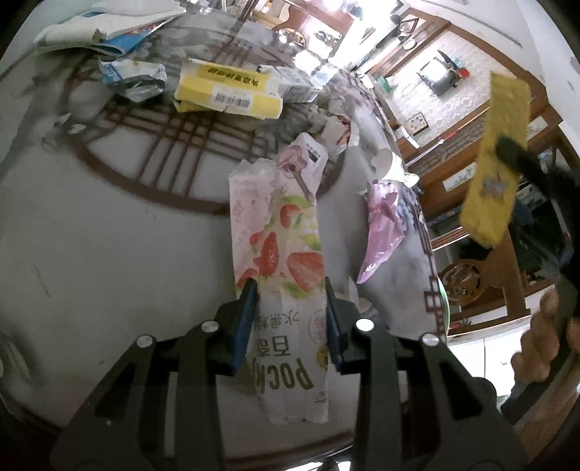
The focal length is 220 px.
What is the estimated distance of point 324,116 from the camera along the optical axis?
230 mm

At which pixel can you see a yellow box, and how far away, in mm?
(228, 90), 180 mm

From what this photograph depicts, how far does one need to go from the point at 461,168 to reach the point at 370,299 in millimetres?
2564

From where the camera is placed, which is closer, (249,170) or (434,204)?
(249,170)

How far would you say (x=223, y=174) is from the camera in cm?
18.4

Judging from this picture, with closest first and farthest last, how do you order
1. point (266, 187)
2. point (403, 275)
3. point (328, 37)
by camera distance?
point (266, 187), point (403, 275), point (328, 37)

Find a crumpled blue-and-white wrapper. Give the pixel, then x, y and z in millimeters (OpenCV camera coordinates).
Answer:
(133,78), at (-141, -137, 130)

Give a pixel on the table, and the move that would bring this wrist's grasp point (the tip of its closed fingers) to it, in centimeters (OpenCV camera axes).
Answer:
(108,236), offset (-12.0, -2.9, -1.8)

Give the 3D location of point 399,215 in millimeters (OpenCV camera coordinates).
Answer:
(185, -21, 339)

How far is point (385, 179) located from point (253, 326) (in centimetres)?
33.3

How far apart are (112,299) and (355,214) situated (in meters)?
0.259

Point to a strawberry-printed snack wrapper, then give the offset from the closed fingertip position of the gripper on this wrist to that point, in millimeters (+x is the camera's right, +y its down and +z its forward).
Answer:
[279,253], offset (-4, -22, -22)

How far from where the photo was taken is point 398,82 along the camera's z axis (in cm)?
262.4

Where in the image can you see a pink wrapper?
(384, 225)

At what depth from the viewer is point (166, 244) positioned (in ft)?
0.446

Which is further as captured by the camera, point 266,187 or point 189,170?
point 189,170

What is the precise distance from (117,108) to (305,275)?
22.6 cm

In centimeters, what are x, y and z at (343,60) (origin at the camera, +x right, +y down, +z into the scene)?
(18.2, -55.3, 56.8)

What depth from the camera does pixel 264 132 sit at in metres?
0.237

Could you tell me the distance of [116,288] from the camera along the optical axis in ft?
0.344

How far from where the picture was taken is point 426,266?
12.91 inches

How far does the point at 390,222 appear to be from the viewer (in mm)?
245
